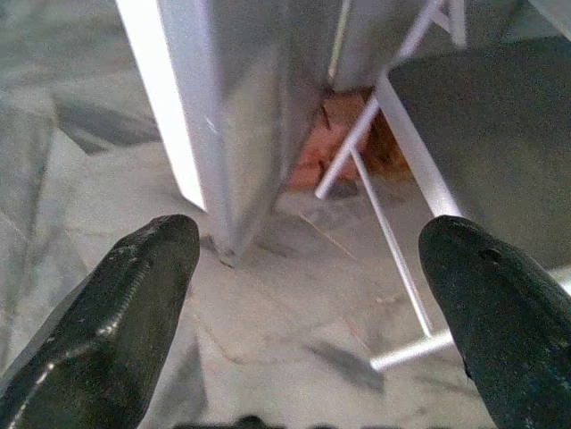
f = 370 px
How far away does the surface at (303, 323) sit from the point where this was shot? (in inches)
Looks like 29 inches.
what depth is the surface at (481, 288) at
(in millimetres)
The depth is 73 millimetres.
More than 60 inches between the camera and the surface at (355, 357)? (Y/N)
N
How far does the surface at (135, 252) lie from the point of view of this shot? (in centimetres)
About 7 centimetres.
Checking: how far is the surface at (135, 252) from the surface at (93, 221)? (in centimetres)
roughly 88 centimetres
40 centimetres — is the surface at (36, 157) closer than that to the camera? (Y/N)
N
